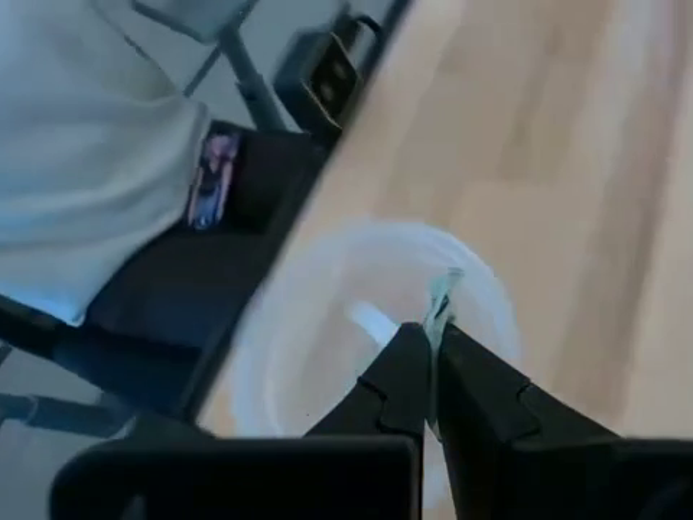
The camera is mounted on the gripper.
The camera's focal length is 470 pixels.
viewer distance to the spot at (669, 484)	3 centimeters.
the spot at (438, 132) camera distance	27 centimeters.
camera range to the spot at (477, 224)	23 centimeters.
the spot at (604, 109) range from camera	23 centimeters.
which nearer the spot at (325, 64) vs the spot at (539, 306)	The spot at (539, 306).
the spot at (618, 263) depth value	19 centimeters.
